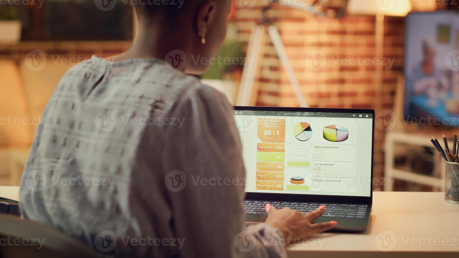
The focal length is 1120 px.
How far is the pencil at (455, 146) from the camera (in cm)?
287.1
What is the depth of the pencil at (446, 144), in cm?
287.2
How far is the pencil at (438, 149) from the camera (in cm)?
288.0
